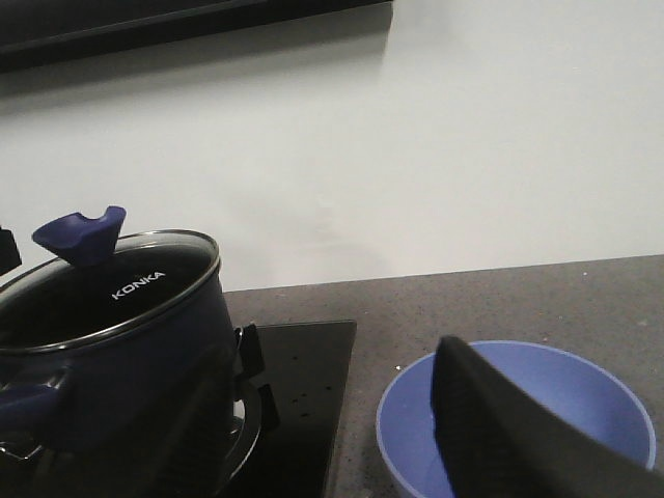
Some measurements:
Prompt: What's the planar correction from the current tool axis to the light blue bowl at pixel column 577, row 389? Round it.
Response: 0.16 meters to the right and 0.14 meters down to line up with the light blue bowl.

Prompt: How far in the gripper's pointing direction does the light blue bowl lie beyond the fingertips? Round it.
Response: Around 0.17 meters to go.

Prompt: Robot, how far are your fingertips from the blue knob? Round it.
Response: Approximately 0.28 meters.

